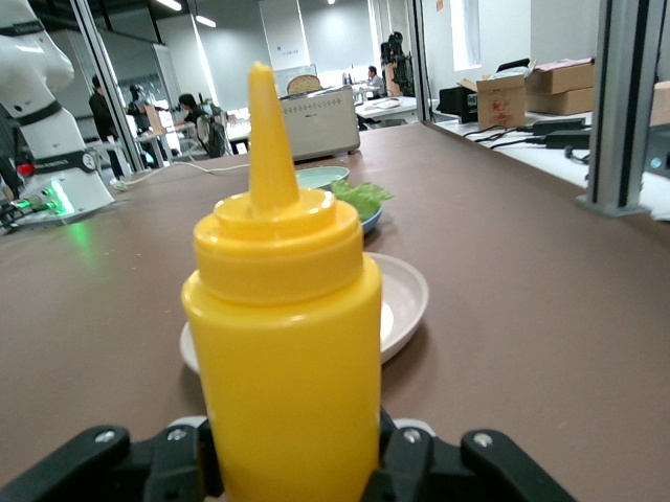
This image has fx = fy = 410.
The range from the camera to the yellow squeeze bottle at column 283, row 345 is 81 millimetres.
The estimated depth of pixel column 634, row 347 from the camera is 258 millimetres.
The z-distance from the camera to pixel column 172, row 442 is 110 millimetres.
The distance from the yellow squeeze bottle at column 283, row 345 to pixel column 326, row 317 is 10 millimetres.
